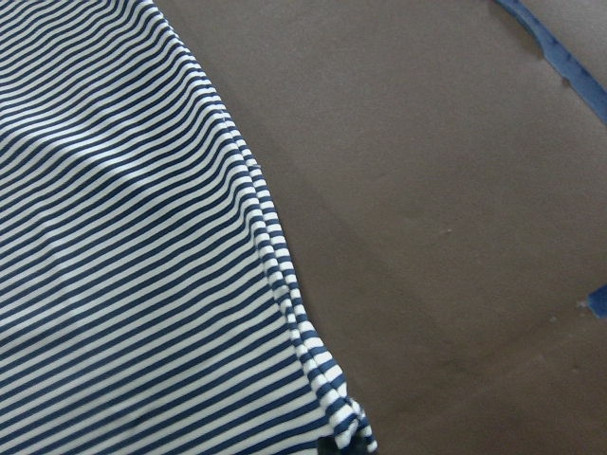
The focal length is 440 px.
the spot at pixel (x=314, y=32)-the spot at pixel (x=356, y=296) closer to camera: the spot at pixel (x=356, y=296)
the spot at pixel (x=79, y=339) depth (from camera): 209 millimetres
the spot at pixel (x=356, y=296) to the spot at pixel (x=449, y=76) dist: 115 millimetres
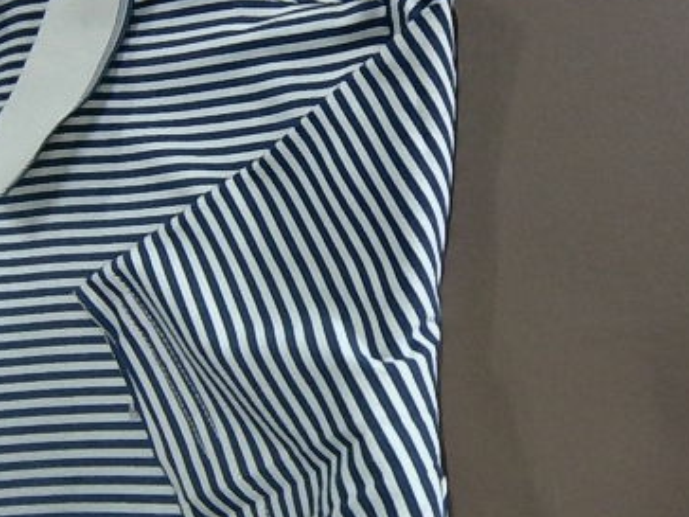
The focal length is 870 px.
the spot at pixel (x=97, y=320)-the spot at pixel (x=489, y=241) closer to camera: the spot at pixel (x=489, y=241)
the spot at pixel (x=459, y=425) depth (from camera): 275 millimetres
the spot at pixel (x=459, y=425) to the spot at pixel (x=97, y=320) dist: 141 millimetres
